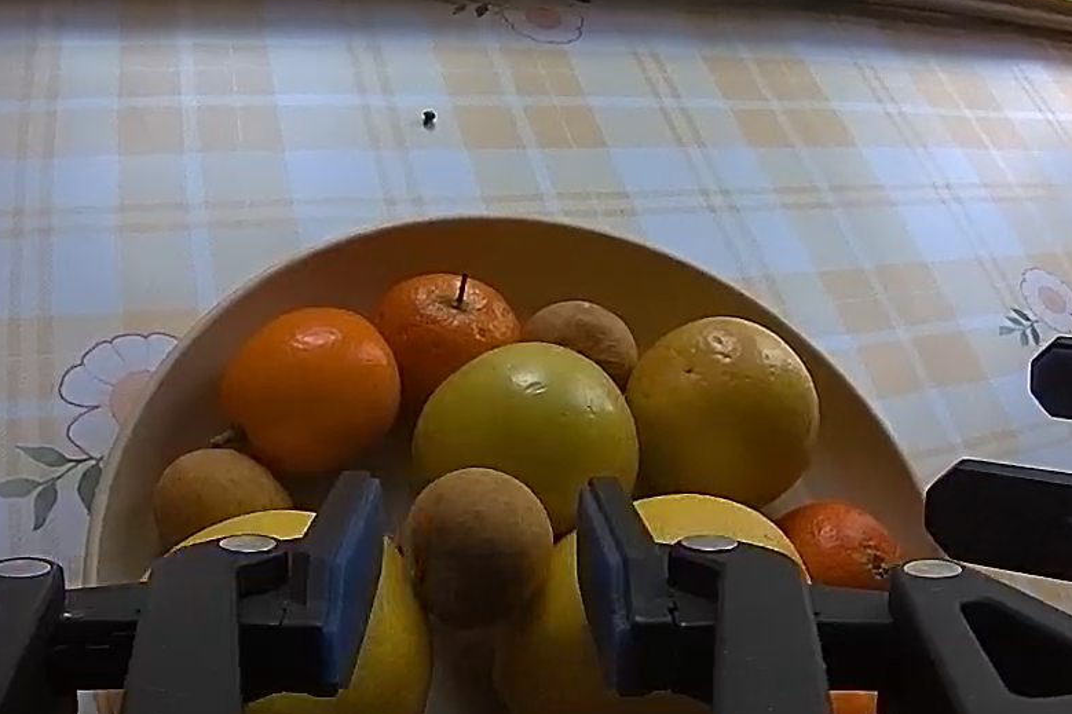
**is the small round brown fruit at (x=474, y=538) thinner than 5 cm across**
yes

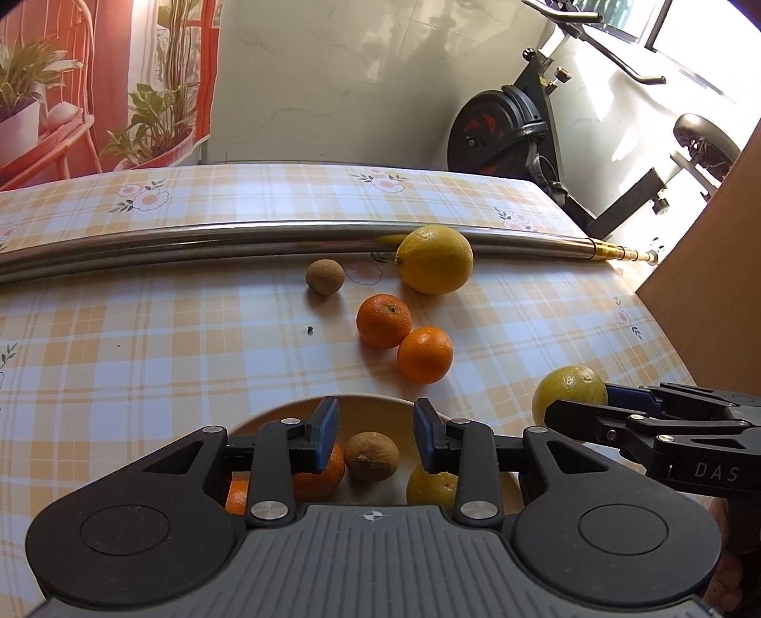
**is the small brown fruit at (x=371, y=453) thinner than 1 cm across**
no

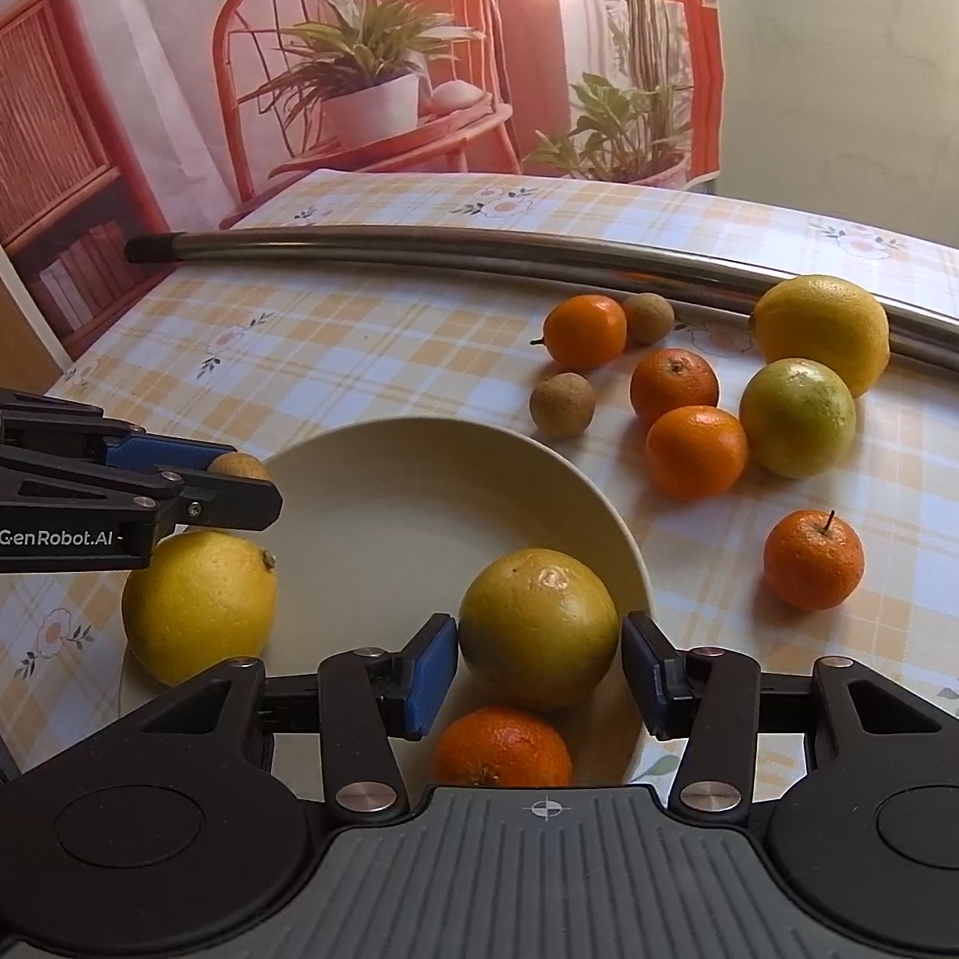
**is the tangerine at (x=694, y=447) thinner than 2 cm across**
no

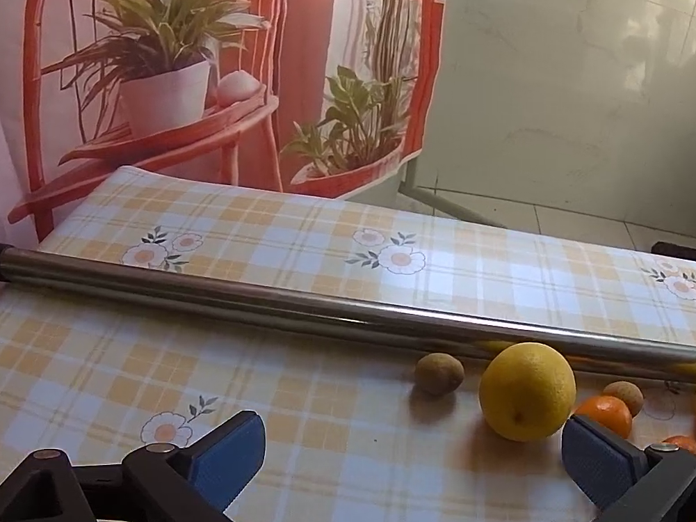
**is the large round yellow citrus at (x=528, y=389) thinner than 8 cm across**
yes

